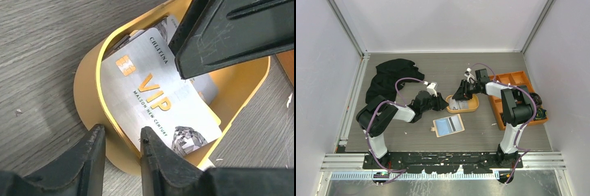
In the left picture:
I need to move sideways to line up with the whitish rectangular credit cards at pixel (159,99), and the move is 0.023 m to the right.
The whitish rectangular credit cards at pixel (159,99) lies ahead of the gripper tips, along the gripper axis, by 0.020 m.
